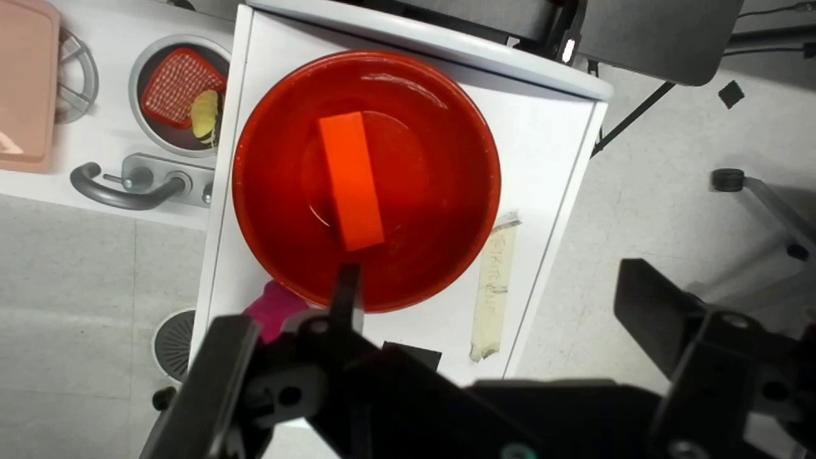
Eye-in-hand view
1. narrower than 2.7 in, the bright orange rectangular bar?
yes
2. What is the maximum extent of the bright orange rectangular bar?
approximately 3.6 in
